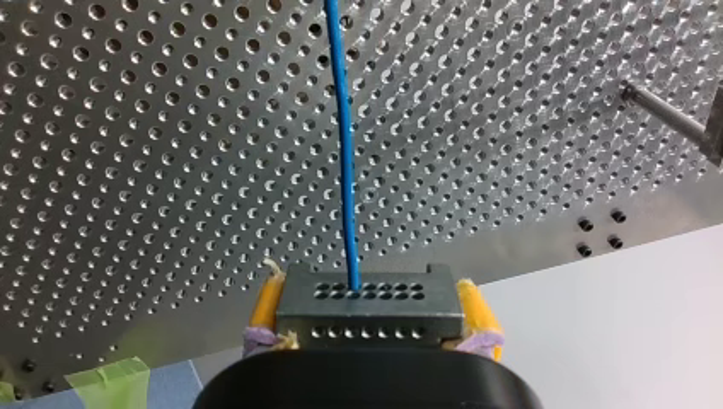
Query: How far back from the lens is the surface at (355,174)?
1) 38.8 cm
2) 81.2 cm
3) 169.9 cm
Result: 1) 38.8 cm
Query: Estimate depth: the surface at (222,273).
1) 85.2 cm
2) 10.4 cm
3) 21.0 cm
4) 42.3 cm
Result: 4) 42.3 cm
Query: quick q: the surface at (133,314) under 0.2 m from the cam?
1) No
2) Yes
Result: 1) No
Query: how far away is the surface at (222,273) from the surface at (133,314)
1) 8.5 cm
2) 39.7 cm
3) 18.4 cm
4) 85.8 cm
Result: 1) 8.5 cm
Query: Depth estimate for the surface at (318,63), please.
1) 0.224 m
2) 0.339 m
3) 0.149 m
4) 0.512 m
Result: 2) 0.339 m
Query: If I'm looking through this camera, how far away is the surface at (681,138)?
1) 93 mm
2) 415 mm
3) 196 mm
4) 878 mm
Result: 2) 415 mm
